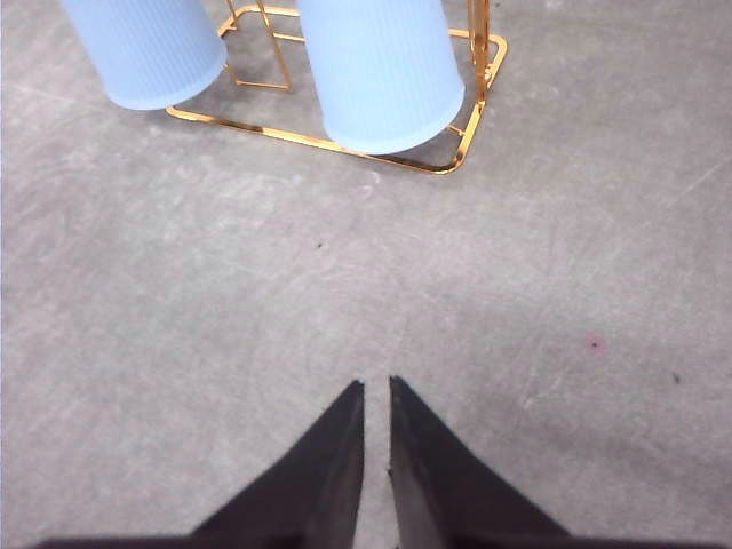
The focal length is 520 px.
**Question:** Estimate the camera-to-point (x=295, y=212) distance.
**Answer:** 12.7 in

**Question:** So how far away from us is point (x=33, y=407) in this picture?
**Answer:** 11.1 in

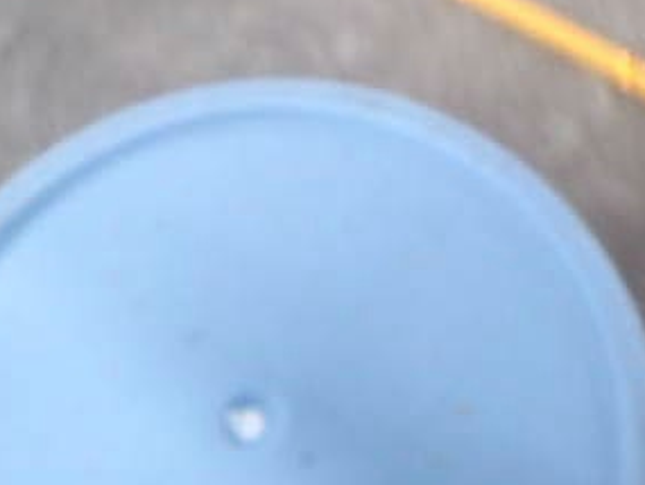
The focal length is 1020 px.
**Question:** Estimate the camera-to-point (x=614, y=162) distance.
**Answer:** 7.6 in

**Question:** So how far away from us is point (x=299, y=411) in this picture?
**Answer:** 3.1 in

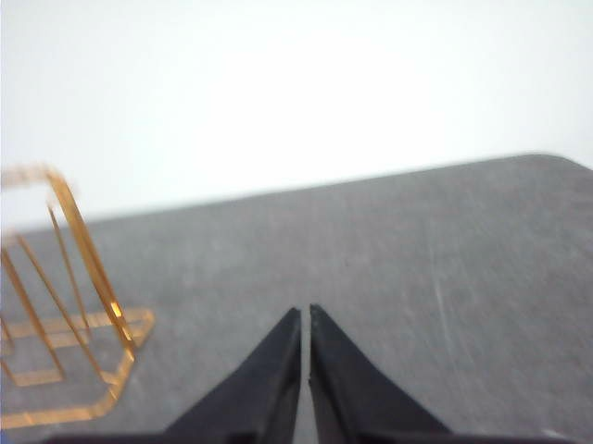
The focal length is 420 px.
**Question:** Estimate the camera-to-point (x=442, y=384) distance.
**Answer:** 11.7 in

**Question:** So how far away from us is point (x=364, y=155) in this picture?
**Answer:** 27.7 in

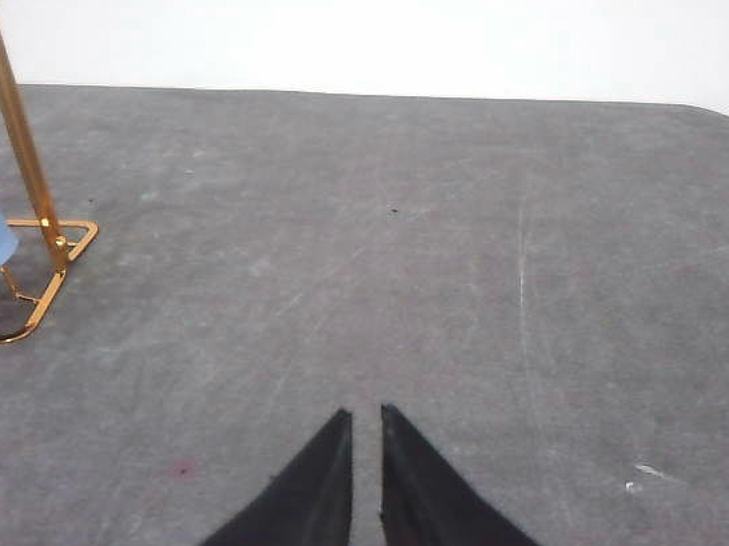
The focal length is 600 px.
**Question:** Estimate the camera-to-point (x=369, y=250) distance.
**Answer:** 15.8 in

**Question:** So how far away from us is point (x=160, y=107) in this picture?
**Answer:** 24.7 in

